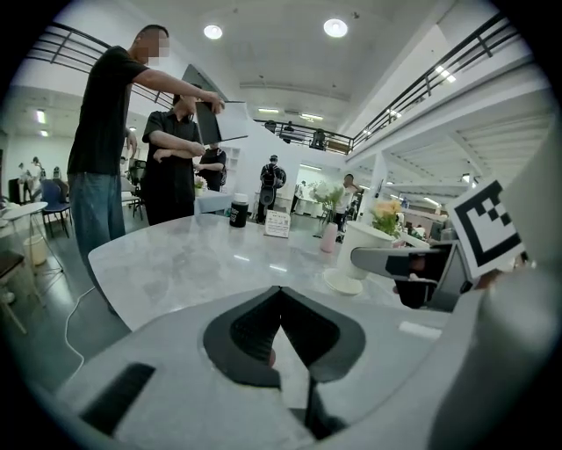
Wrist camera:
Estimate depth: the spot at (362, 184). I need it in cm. roughly 492.1 cm
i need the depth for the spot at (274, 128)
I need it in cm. roughly 470.3 cm
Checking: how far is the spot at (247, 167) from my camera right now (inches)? roughly 140.2 in
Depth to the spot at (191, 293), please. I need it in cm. roughly 21.3 cm
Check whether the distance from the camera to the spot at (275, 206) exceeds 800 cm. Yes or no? no
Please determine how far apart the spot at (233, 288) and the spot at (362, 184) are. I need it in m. roughly 6.052 m
